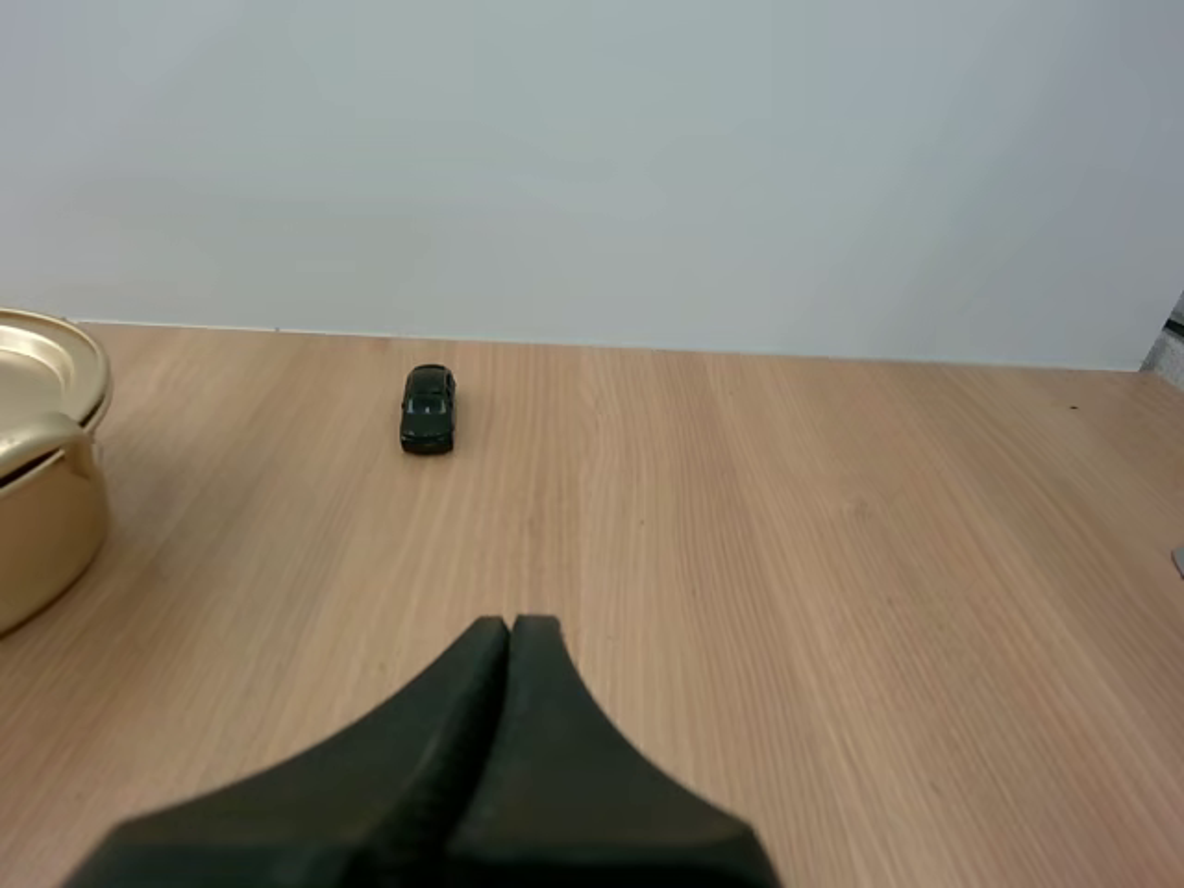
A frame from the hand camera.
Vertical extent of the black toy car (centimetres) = 2
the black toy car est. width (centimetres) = 3
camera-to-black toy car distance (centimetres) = 38
